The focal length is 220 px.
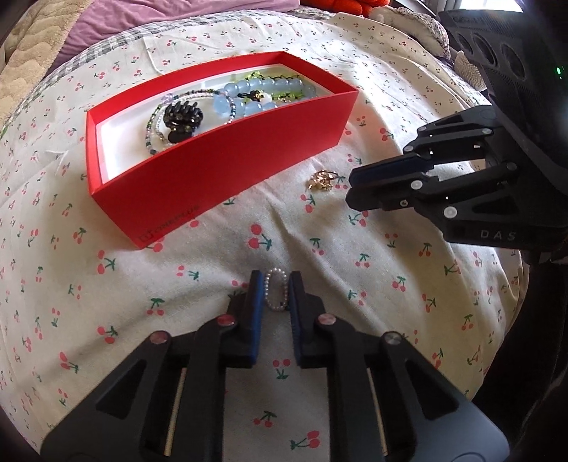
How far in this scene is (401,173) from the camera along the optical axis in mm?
121

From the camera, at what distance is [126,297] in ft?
0.31

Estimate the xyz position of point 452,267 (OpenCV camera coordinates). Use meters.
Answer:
(0.125, 0.030, 0.115)

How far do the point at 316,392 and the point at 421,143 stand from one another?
164 millimetres

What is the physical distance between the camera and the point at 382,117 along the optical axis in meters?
0.18

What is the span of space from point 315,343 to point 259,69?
20.2cm

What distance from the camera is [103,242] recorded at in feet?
0.34

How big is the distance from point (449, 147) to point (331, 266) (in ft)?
0.37

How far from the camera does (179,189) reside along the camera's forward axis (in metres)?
0.10

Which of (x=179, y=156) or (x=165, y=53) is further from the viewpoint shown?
(x=165, y=53)

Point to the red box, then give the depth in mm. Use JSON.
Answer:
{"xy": [220, 166], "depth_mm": 111}

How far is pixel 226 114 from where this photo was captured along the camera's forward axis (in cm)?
12.4

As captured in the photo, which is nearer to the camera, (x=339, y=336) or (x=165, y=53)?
(x=339, y=336)

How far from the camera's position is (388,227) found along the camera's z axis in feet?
0.48

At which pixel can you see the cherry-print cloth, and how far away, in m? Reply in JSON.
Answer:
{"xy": [319, 248], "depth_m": 0.132}

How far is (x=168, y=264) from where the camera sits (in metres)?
0.11

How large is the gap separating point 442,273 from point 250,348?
0.14 meters

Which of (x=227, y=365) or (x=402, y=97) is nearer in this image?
(x=227, y=365)

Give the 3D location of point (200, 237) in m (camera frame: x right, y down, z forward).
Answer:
(-0.044, 0.008, 0.124)
